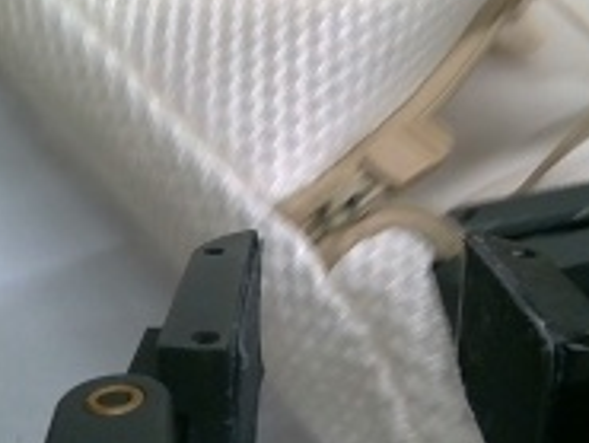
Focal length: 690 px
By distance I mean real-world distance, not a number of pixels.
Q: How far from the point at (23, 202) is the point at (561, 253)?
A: about 11 cm
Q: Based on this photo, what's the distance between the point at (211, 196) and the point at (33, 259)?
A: about 5 cm
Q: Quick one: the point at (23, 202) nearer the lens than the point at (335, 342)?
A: nope
